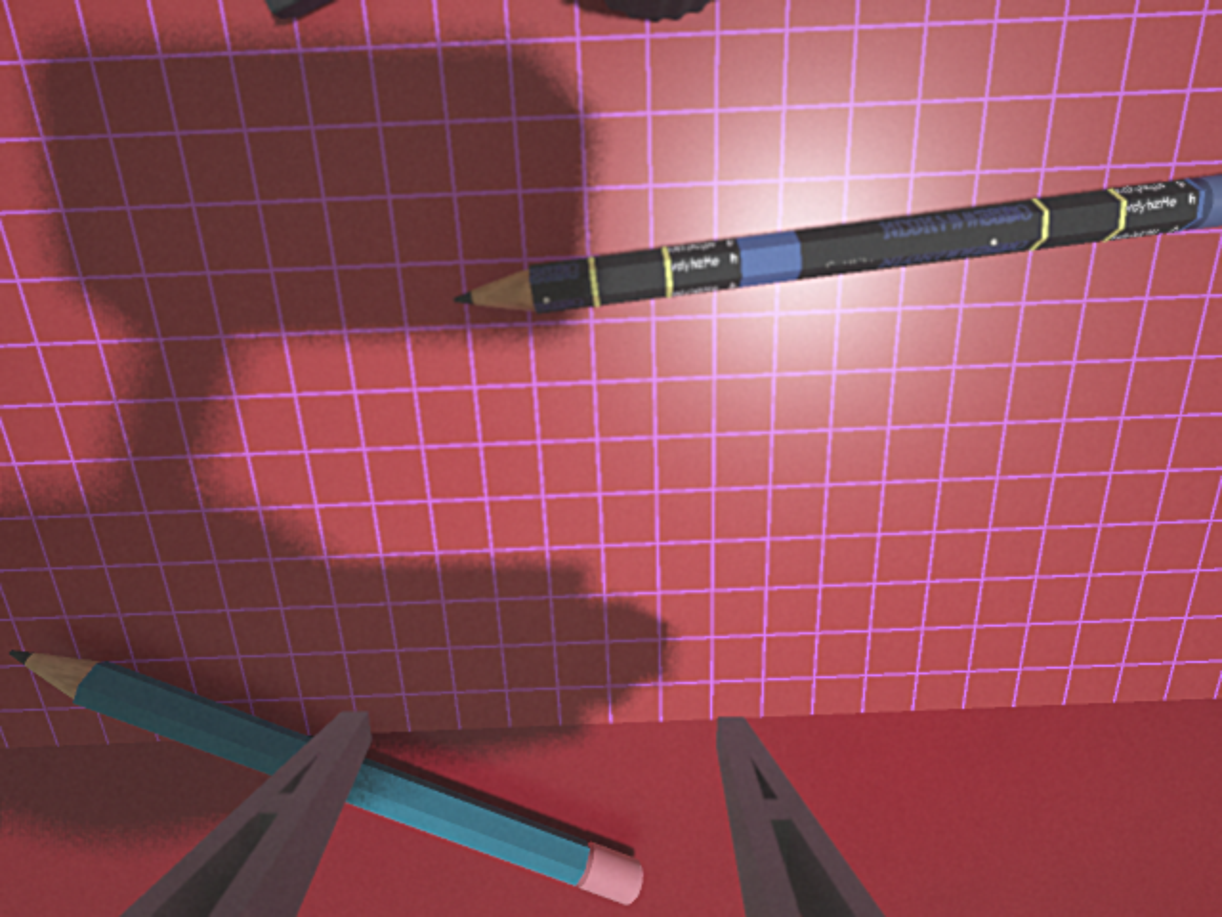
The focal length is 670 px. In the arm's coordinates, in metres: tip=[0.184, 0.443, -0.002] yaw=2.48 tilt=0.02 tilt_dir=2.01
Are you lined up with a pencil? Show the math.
Pencil: at (369, 789)
Going straight down, the gripper lands at: (555, 627)
Gap right in the picture: about -0.036 m
Gap up in the picture: about -0.032 m
Picture right, in the arm's axes = (cos(yaw), sin(yaw)) = (cos(2.48), sin(2.48)) = (-0.789, 0.614)
Picture up, in the arm's axes = (-sin(yaw), cos(yaw)) = (-0.614, -0.789)
Move = gap right * picture right + gap up * picture up = -0.036 * (-0.789, 0.614) + (-0.032) * (-0.614, -0.789) = (0.048, 0.003) m
New position = tip + move = (0.184, 0.443) + (0.048, 0.003) = (0.232, 0.446) m
Length of the move = sqrt(0.048^2 + 0.003^2) = 0.048 m
Lined up (within 0.02 m)? 0.048 >= 0.02, so no
